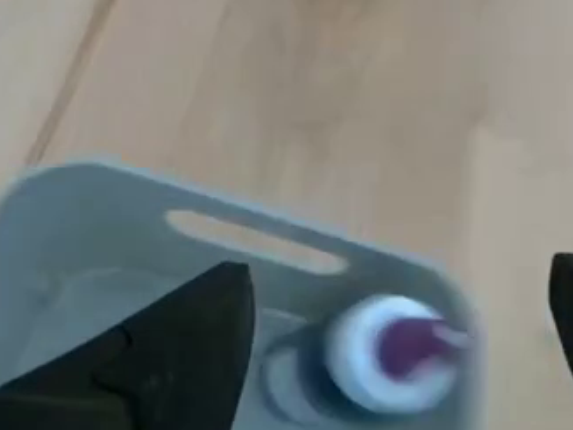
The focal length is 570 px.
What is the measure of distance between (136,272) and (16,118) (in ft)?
0.26

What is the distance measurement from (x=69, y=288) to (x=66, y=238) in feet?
0.11

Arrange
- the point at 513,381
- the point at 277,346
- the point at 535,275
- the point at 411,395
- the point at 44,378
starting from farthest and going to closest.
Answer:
the point at 535,275 > the point at 513,381 > the point at 277,346 > the point at 411,395 > the point at 44,378

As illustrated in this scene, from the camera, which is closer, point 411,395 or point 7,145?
point 411,395

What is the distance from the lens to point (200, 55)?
0.885 ft

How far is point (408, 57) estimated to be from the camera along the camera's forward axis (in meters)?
0.30

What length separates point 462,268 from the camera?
27.2 centimetres

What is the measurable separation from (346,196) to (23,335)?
0.14 meters

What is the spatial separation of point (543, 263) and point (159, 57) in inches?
8.38

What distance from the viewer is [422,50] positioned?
307 millimetres

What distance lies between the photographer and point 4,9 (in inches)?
9.91

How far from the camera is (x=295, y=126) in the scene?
27.1cm

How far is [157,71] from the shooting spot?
261 millimetres

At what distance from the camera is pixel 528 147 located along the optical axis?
1.006 ft

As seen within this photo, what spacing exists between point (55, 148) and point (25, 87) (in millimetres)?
30

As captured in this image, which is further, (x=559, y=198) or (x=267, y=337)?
(x=559, y=198)

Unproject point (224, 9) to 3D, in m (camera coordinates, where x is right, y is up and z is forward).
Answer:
(-0.030, 0.100, 0.281)

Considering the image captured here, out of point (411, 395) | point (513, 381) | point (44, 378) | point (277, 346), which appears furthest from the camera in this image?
point (513, 381)

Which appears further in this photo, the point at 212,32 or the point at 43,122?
the point at 212,32

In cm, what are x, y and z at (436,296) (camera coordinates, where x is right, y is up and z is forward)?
(4.7, -2.6, 17.8)

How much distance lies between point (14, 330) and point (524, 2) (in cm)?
32.6

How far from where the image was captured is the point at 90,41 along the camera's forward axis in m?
0.26

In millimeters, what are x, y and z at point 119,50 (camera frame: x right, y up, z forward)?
(-73, 73, 260)
